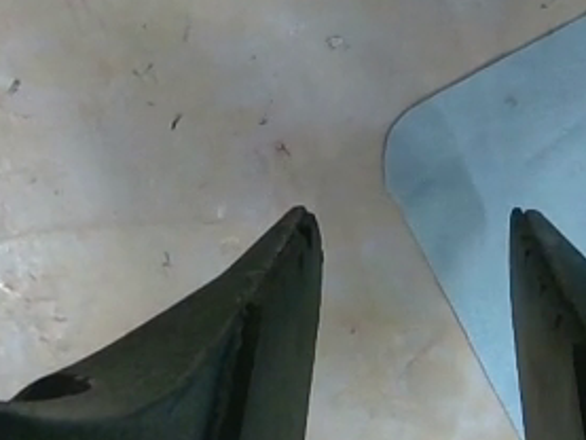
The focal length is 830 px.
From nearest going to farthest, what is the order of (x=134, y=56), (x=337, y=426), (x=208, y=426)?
(x=208, y=426) < (x=134, y=56) < (x=337, y=426)

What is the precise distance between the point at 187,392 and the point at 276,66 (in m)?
0.088

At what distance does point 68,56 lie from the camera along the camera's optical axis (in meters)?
0.153

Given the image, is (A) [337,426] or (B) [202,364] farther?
(A) [337,426]

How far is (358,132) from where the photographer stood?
0.513ft

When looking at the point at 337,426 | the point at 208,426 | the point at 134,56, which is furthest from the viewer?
the point at 337,426

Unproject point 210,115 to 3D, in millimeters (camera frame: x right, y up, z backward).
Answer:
(-15, 20, -156)

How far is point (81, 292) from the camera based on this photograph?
0.166 meters

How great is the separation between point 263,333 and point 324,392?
0.073 m

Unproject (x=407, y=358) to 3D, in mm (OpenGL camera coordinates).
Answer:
(23, -28, -170)

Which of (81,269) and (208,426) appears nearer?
(208,426)

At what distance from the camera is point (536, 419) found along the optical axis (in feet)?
0.410

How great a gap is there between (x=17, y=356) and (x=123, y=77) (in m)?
0.058

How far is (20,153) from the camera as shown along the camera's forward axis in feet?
0.518

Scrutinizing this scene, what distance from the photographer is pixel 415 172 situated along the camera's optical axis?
159 millimetres

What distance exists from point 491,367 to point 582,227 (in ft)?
0.113

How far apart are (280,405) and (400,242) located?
0.055 metres

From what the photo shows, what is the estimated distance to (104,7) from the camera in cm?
15.0

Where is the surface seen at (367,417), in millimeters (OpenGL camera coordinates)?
(16, -40, -174)

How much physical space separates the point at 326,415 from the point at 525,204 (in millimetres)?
59

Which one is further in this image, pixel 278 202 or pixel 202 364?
pixel 278 202

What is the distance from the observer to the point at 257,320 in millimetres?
101

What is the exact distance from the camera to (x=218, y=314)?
101mm
